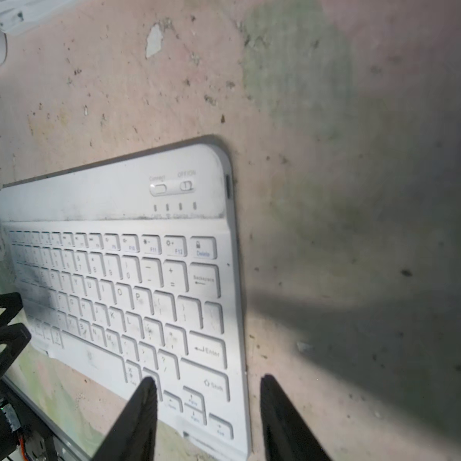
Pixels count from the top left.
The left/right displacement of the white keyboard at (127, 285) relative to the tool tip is 46 millimetres to the left.
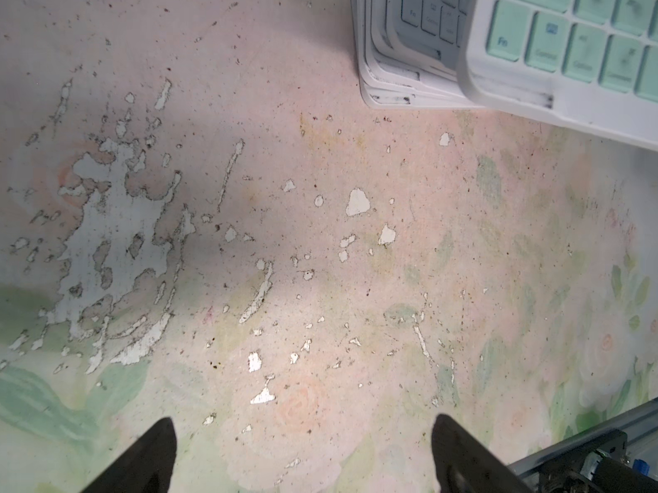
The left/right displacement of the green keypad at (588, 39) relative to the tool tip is 108 millimetres to the right.
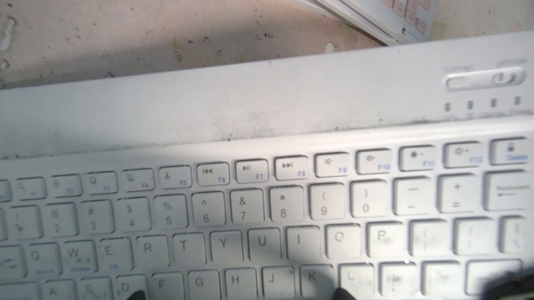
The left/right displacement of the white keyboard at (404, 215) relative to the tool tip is 69 millimetres to the right.
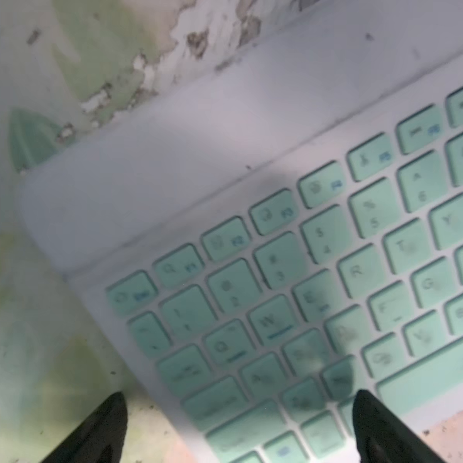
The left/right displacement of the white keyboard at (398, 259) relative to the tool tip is 55 millimetres to the right.
